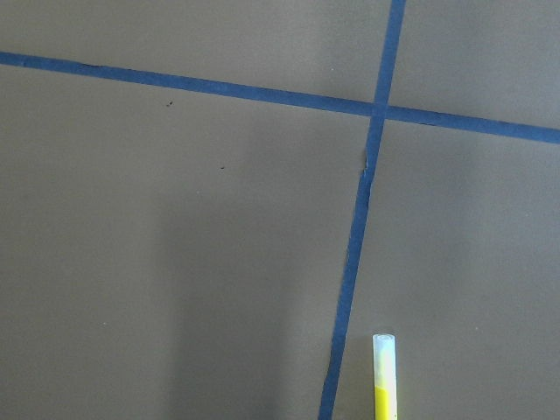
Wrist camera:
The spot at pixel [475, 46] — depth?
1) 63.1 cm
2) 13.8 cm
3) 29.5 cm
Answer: 3) 29.5 cm
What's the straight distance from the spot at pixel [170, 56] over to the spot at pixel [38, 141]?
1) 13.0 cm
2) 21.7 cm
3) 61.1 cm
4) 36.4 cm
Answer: 1) 13.0 cm
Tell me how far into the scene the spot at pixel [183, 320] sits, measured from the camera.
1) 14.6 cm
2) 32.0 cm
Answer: 2) 32.0 cm
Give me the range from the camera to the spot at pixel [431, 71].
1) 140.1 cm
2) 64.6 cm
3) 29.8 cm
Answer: 3) 29.8 cm
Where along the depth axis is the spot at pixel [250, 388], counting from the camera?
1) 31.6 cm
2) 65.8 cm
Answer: 1) 31.6 cm
